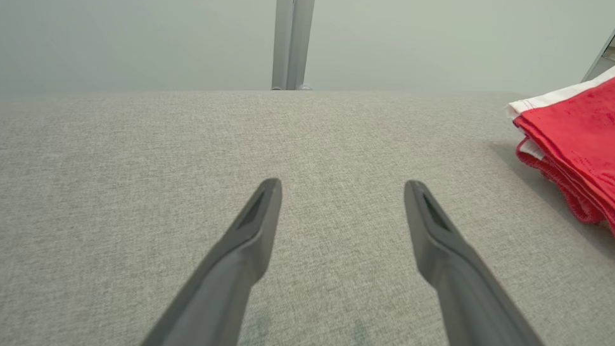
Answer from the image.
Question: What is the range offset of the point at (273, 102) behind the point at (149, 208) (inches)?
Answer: Looks like 5.8 in.

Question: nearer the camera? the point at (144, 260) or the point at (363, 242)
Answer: The point at (144, 260) is nearer.

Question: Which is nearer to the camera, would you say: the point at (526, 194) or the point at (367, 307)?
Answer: The point at (367, 307) sits closer.

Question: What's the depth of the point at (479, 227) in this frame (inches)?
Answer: Its depth is about 8.1 in.

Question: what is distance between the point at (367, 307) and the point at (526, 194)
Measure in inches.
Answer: Straight line: 7.3 in.

